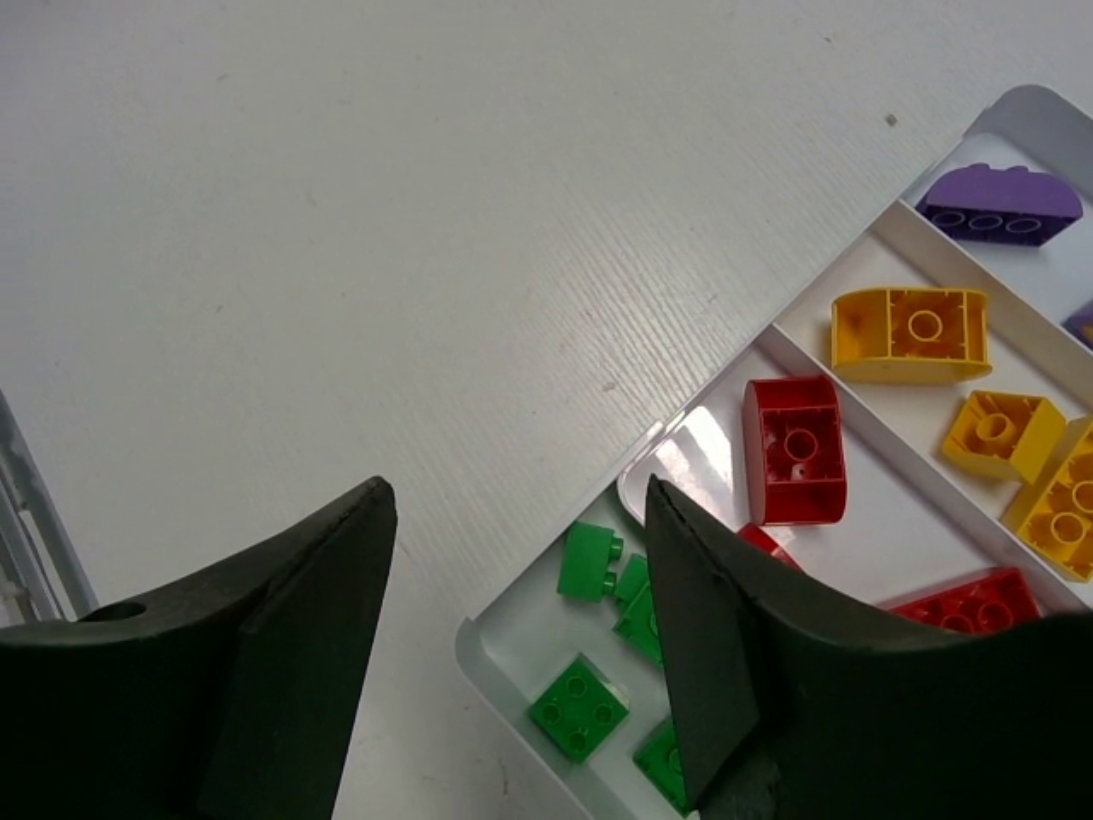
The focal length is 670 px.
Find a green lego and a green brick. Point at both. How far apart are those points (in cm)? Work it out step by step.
Green lego: pixel (583, 708), depth ~ 28.8 cm
Green brick: pixel (658, 755), depth ~ 28.8 cm
Difference across the image ~ 3.9 cm
Depth difference = 28.8 - 28.8 = 0.0 cm
Total distance = sqrt(difference across the image**2 + depth difference**2) = sqrt(3.9**2 + 0.0**2) = 3.9 cm
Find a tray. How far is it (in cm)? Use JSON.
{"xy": [919, 525], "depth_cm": 29.8}
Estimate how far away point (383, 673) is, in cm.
32.3
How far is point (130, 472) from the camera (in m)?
0.360
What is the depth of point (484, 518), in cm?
33.0
